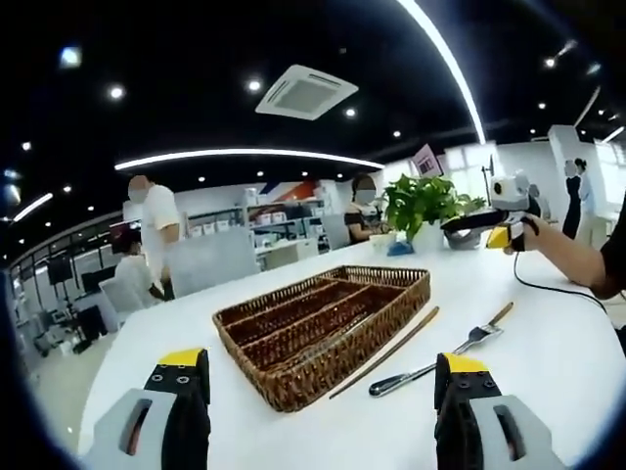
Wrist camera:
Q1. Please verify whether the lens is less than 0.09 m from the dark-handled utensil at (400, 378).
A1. No

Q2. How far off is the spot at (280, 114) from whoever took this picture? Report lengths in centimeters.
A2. 213.6 cm

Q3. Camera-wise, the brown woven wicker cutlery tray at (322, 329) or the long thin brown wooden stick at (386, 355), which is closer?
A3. The long thin brown wooden stick

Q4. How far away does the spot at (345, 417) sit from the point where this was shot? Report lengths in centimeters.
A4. 14.1 cm

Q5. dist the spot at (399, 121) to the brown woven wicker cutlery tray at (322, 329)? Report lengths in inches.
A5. 158.8 in

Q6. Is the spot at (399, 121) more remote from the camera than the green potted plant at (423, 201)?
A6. Yes

